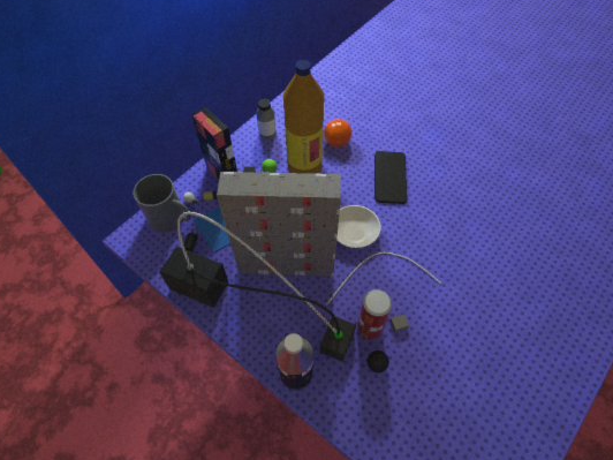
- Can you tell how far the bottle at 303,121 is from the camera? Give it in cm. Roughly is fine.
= 101
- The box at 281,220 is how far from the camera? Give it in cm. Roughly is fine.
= 86
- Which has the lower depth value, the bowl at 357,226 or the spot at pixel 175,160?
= bowl at 357,226
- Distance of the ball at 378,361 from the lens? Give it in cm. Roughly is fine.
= 89
